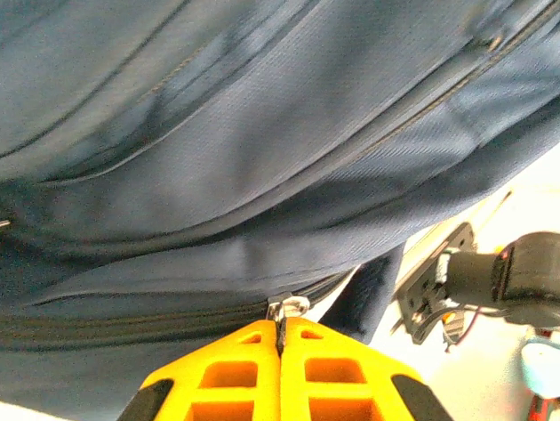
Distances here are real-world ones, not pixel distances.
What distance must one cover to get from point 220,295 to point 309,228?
3.1 cm

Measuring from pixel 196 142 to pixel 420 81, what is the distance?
0.179 feet

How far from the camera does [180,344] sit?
9.7 centimetres

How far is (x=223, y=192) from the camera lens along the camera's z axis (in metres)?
0.09

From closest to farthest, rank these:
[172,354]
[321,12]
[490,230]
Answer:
1. [321,12]
2. [172,354]
3. [490,230]

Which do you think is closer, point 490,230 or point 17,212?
point 17,212

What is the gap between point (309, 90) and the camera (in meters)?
0.08

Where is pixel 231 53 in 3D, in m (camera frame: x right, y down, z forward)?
(-0.010, -0.033, 0.073)

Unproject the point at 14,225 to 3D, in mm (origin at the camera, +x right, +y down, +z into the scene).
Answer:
(-67, 4, 86)

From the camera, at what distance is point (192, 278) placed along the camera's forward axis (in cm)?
9.1

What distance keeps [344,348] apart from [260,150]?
0.05m

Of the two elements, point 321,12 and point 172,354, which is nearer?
point 321,12

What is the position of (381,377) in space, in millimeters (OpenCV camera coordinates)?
(18, 30, 62)

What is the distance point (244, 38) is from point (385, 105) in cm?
3.6

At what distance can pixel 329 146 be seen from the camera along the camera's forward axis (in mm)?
84

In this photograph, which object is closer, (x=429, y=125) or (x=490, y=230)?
(x=429, y=125)

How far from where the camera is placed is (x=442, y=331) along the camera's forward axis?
43.1 centimetres

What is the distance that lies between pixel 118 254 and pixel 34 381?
43 millimetres

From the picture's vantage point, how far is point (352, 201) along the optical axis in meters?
0.10

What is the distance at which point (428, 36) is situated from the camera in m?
0.08

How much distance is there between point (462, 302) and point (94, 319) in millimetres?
413

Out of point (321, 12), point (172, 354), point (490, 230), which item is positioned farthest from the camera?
point (490, 230)

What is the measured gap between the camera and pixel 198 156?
0.265 feet
